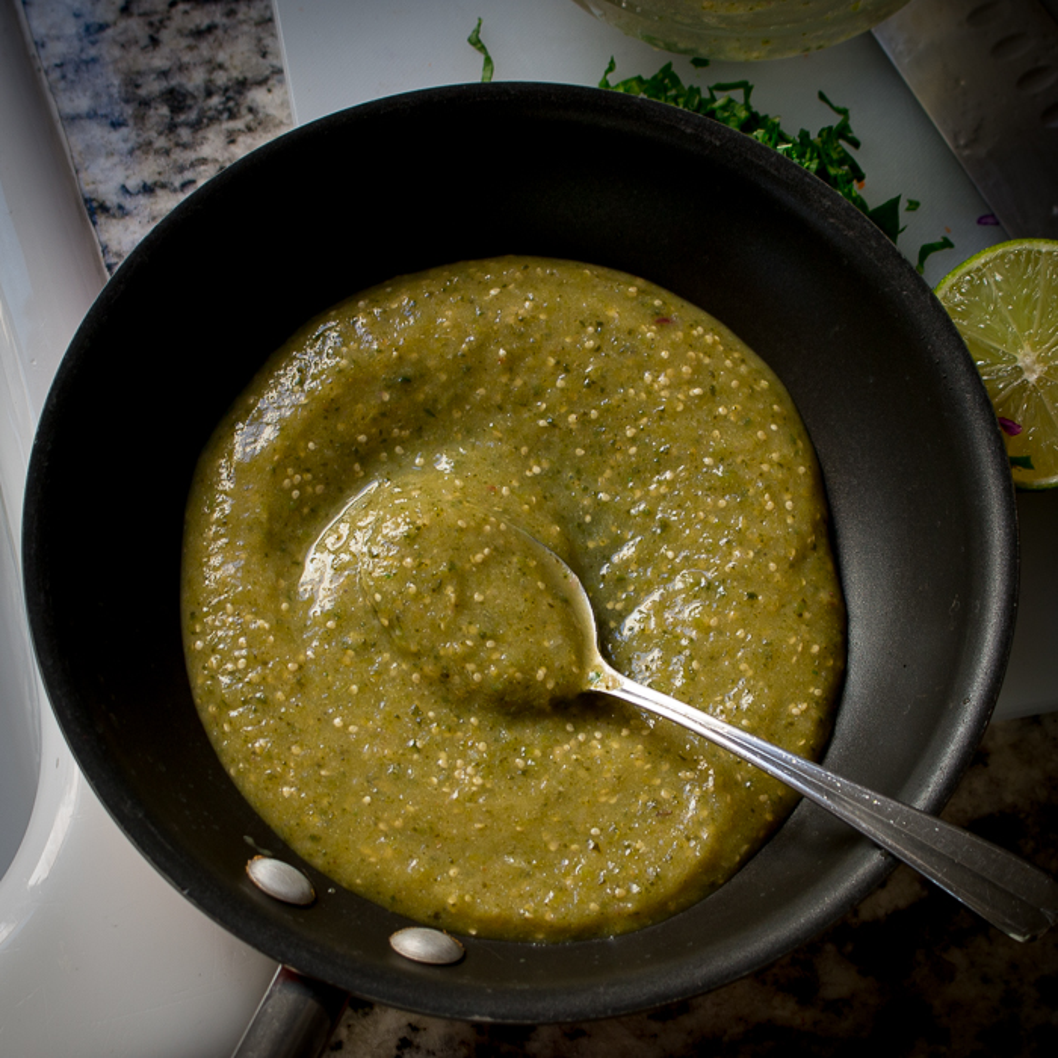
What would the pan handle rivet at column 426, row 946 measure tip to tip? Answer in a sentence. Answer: The span of the pan handle rivet at column 426, row 946 along its longest direction is 1.6 centimetres.
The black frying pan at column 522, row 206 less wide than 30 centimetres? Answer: yes
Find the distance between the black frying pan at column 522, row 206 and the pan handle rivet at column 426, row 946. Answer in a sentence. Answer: A string stretched from the black frying pan at column 522, row 206 to the pan handle rivet at column 426, row 946 would measure 16.3 centimetres.
